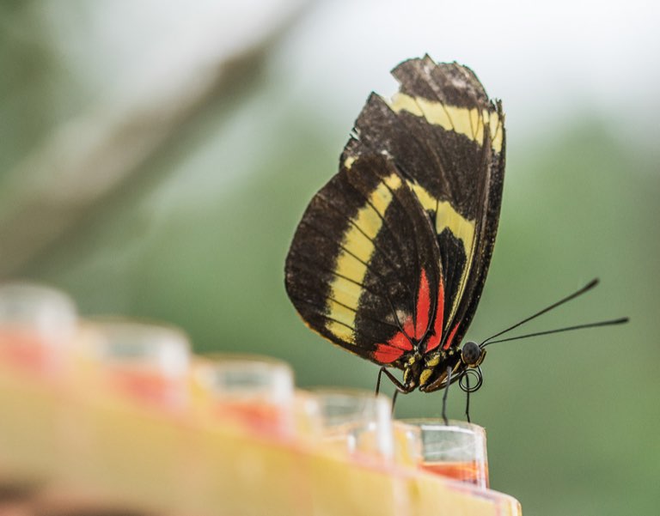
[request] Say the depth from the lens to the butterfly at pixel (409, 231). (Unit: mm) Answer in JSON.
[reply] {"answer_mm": 175}
